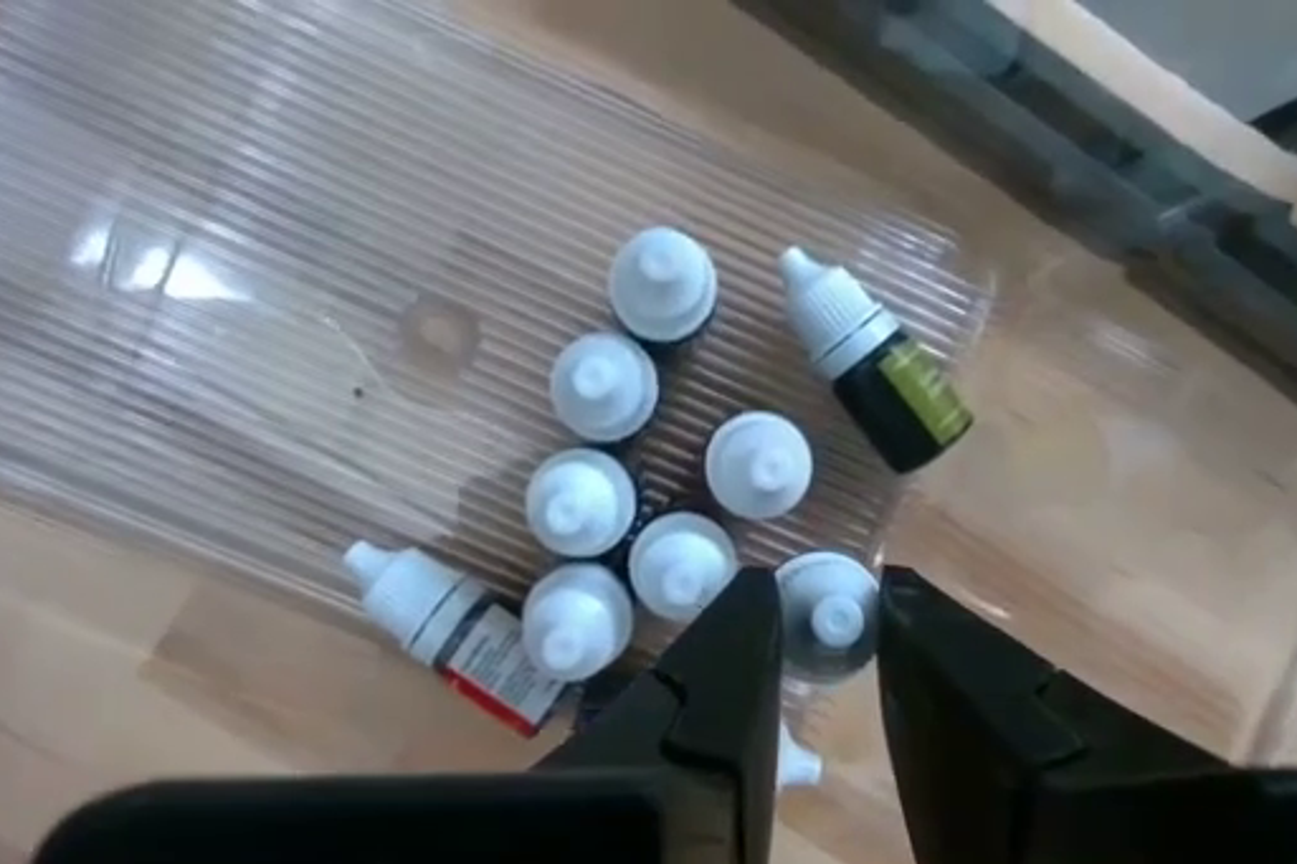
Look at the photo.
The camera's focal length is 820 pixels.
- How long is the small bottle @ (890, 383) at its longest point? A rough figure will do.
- Approx. 5 centimetres.
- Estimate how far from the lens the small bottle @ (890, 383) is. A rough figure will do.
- Approx. 15 centimetres.
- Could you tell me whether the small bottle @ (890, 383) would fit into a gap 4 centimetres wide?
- Yes.
